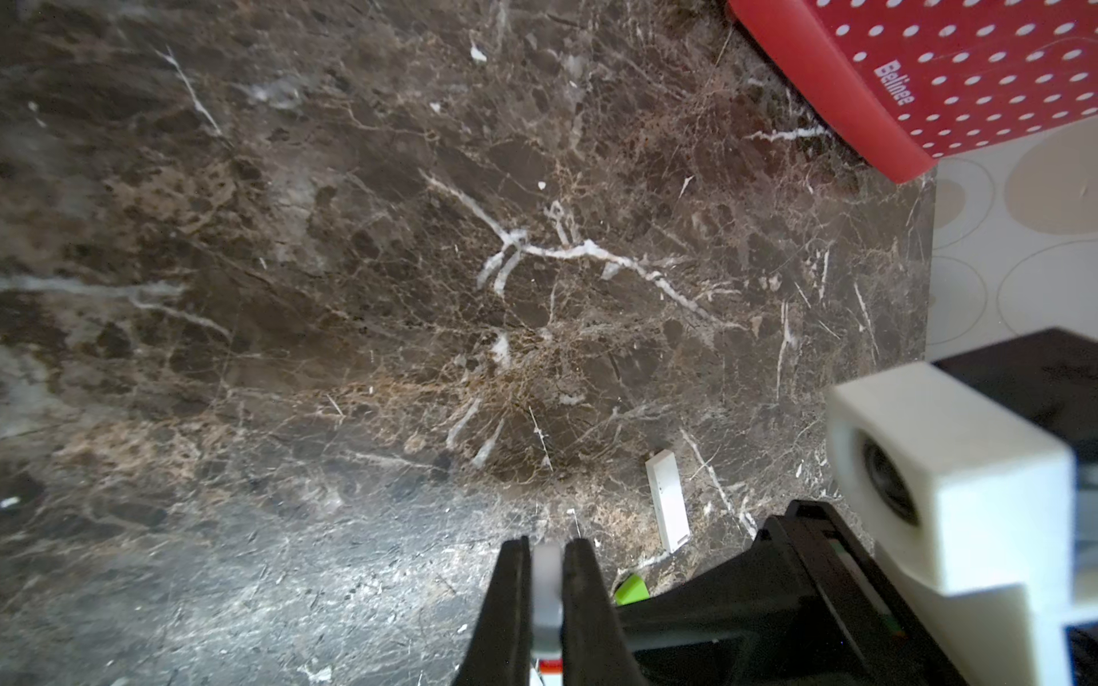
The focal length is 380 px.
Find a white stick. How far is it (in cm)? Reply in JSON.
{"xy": [668, 501], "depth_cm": 22.9}
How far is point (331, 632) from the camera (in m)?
0.150
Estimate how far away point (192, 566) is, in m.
0.128
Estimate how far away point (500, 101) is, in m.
0.174
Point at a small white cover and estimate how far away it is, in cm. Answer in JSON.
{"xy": [546, 586], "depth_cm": 8.0}
